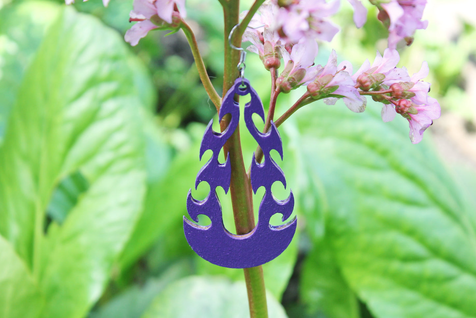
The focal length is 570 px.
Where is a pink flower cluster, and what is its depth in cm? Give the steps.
Position in the image: (399, 92)
Edge pixels: (366, 60), (432, 123)
Apparent size = √((432 − 366)² + (123 − 60)²) = 91 px
Physical size ≈ 3.2 cm
Distance from the camera = focal length × physical size ÷ apparent size = 570 × 3.2 ÷ 91 = 20.0 cm
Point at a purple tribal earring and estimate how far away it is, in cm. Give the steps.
Position in the image: (221, 175)
Edge pixels: (236, 24), (238, 266)
Apparent size = √((238 − 236)² + (266 − 24)²) = 242 px
Physical size ≈ 8.7 cm
Distance from the camera = focal length × physical size ÷ apparent size = 570 × 8.7 ÷ 242 = 20.5 cm
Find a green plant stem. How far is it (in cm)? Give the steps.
Position in the image: (201, 65)
Edge pixels: (182, 20), (218, 110)
Apparent size = √((218 − 182)² + (110 − 20)²) = 97 px
Physical size ≈ 3.3 cm
Distance from the camera = focal length × physical size ÷ apparent size = 570 × 3.3 ÷ 97 = 19.4 cm
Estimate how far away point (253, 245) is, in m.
0.206
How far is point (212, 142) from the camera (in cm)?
19.2
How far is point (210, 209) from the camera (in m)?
0.204
